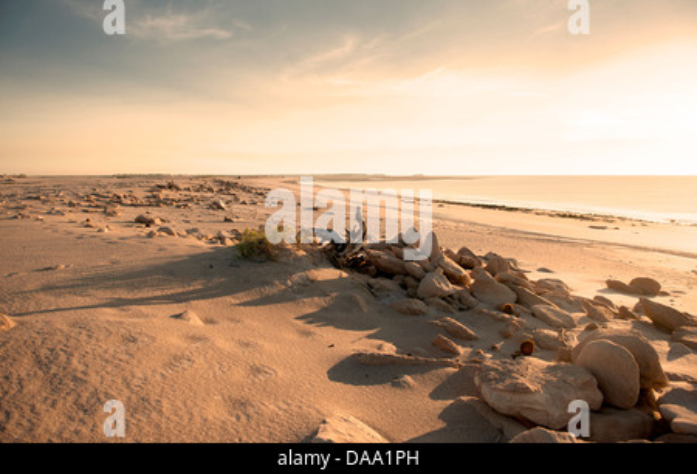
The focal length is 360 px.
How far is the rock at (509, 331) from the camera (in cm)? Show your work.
Edges: (516, 321), (502, 337)
Physical size ≈ 27.4 cm
Size in pixels = √((516 − 502)² + (337 − 321)²) = 21 px
Distance from the camera = focal length × physical size ÷ size in pixels = 360 × 27.4 ÷ 21 = 469.7 cm
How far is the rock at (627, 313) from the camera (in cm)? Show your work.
Edges: (617, 309), (638, 318)
Physical size ≈ 36.1 cm
Size in pixels = √((638 − 617)² + (318 − 309)²) = 23 px
Distance from the camera = focal length × physical size ÷ size in pixels = 360 × 36.1 ÷ 23 = 565.0 cm
